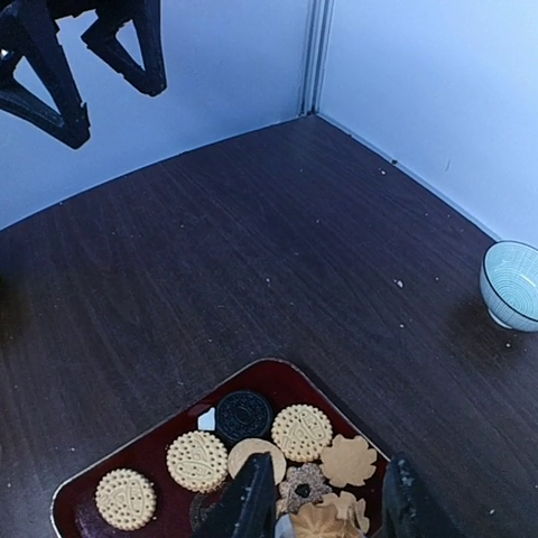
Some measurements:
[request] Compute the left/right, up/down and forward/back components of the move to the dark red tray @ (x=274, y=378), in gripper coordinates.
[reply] Left by 4.4 cm, then down by 12.4 cm, then forward by 18.4 cm.
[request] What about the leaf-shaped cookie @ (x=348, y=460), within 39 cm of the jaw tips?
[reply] Yes.
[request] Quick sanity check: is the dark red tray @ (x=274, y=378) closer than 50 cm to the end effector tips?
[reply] Yes.
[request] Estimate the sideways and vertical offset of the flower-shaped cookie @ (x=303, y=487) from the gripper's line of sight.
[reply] Left by 1.7 cm, then down by 16.1 cm.
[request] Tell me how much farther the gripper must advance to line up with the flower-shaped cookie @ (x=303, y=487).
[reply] Roughly 10.0 cm.
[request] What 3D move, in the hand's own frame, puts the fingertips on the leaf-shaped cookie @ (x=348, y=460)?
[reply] Right by 1.6 cm, then down by 15.0 cm, then forward by 11.8 cm.
